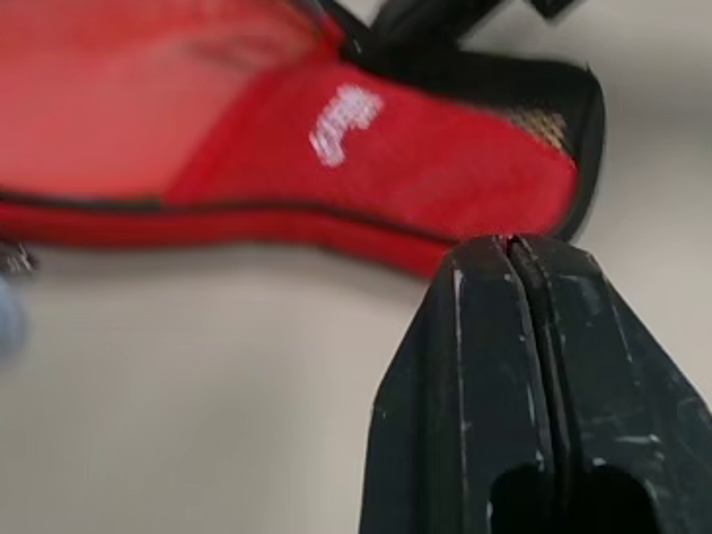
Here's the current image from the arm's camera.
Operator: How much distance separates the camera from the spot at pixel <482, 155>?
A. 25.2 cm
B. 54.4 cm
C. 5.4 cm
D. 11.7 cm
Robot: A
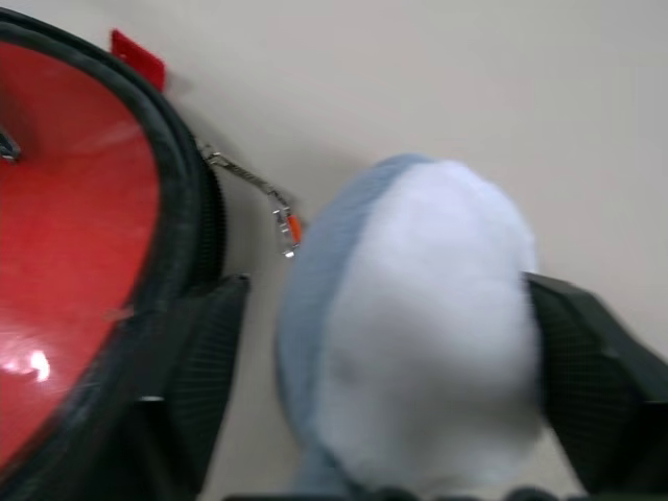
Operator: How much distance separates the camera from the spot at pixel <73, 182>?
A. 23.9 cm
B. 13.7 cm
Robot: B
